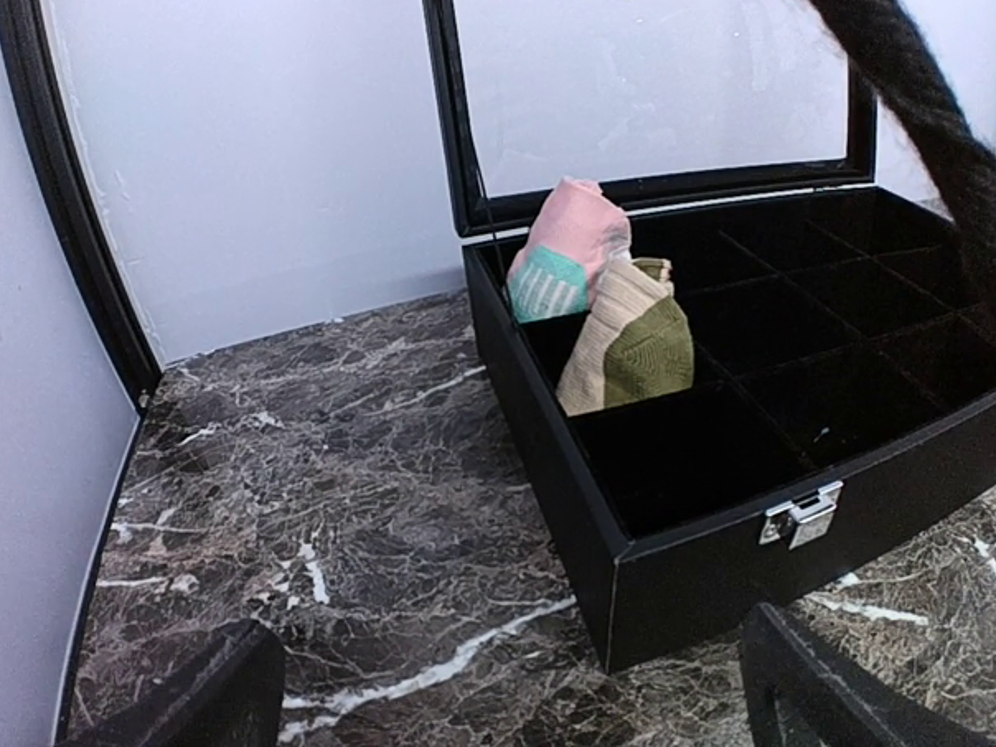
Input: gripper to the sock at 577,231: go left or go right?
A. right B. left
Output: A
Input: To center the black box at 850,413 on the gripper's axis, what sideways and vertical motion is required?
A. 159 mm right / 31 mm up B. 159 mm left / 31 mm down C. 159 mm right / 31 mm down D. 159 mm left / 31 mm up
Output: C
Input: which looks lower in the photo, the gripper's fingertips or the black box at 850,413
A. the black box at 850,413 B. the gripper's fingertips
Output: B
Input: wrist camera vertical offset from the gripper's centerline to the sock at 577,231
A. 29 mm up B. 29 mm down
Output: A
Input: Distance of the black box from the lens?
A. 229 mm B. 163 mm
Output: A
